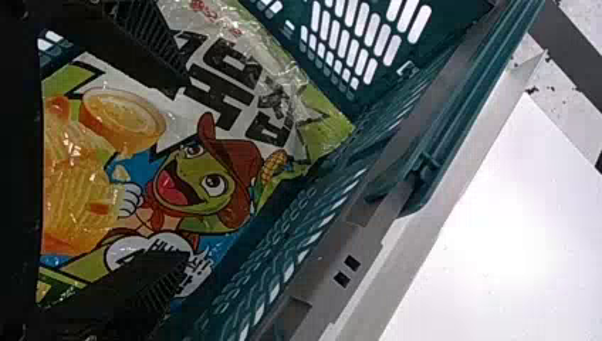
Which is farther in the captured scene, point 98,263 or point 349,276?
point 98,263

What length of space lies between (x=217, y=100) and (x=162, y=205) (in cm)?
9.5

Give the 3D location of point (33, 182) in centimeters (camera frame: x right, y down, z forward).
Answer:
(-6.5, 0.3, 7.4)

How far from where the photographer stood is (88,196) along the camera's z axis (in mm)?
215

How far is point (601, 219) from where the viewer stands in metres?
0.350

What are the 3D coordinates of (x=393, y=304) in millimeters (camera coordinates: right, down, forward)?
(77, 112, 253)

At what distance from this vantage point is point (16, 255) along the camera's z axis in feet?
0.237

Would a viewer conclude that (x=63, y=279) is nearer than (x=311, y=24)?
Yes

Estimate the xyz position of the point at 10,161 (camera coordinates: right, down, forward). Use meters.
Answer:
(-0.066, -0.002, 0.069)

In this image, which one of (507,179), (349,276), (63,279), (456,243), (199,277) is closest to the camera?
(349,276)

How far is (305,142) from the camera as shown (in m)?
0.284

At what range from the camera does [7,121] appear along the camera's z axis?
2.66 inches

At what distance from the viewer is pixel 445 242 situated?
277mm

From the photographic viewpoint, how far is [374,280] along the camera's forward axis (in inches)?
10.15

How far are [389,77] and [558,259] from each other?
265 millimetres

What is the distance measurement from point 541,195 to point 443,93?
0.880 ft

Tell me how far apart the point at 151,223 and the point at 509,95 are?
38.1 centimetres

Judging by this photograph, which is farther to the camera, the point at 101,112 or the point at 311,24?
the point at 311,24

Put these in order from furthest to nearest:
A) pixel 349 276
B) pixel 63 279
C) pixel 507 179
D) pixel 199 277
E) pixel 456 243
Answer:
pixel 507 179 > pixel 456 243 > pixel 199 277 > pixel 63 279 > pixel 349 276

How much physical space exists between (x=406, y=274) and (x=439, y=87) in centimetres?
17.2

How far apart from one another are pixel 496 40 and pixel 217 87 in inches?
7.75

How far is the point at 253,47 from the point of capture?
0.277m

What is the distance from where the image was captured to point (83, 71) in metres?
0.232
